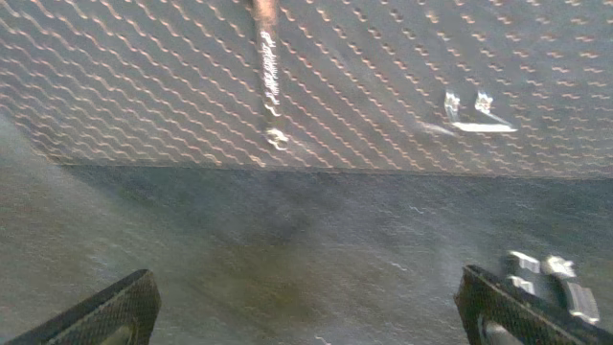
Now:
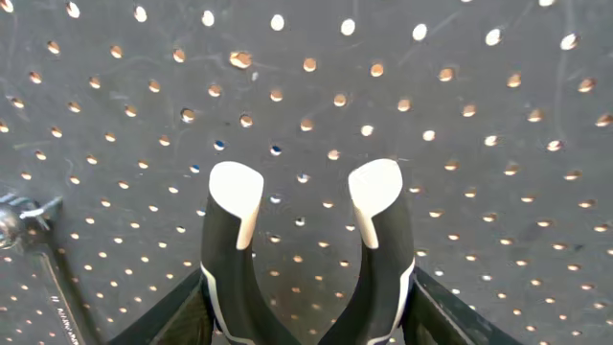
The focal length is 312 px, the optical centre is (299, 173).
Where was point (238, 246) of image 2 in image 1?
moved
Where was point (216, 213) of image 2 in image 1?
moved
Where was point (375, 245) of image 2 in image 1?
moved
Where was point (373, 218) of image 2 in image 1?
moved
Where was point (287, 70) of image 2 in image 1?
out of view
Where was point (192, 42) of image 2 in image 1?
out of view
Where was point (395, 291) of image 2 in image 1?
moved
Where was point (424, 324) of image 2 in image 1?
on the gripper
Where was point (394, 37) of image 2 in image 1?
out of view
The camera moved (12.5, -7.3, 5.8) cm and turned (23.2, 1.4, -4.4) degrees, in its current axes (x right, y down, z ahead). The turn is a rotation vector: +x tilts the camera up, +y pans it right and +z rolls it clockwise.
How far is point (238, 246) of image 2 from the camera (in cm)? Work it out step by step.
Match in image 1: it moved, so can't triangulate
Depth by eye ≈ 7.9 cm
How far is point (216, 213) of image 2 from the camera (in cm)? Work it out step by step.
Match in image 1: it moved, so can't triangulate
Depth by eye ≈ 7.6 cm
